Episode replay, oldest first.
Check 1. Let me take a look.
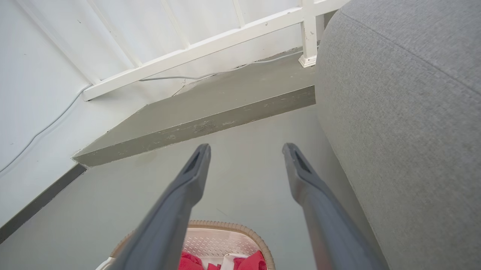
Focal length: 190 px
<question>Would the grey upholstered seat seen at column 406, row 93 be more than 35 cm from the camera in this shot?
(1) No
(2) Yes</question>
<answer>1</answer>
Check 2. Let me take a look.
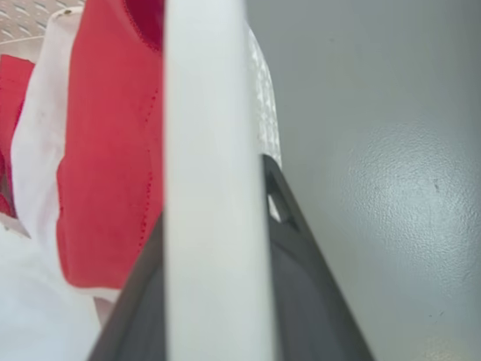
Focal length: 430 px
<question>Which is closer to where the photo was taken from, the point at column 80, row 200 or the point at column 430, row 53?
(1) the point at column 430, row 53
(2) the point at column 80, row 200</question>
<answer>2</answer>
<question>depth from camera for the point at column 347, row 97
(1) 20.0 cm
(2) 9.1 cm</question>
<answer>1</answer>
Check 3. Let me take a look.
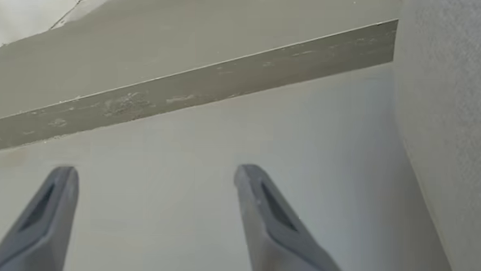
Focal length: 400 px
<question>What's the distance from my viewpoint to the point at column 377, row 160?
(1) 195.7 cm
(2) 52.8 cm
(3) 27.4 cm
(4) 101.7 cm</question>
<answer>2</answer>
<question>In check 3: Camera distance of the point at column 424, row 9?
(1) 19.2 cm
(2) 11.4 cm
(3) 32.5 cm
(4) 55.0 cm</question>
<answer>3</answer>
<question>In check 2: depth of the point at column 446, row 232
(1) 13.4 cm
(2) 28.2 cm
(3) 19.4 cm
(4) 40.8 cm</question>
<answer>3</answer>
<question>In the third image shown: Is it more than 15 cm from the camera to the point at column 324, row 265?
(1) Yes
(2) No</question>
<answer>2</answer>
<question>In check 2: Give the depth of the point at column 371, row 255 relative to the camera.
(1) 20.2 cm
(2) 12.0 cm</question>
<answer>1</answer>
